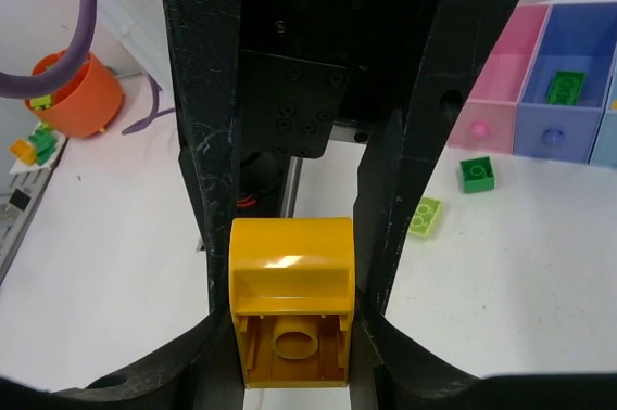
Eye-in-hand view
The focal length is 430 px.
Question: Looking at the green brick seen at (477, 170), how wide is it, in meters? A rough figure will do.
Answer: Around 0.03 m.

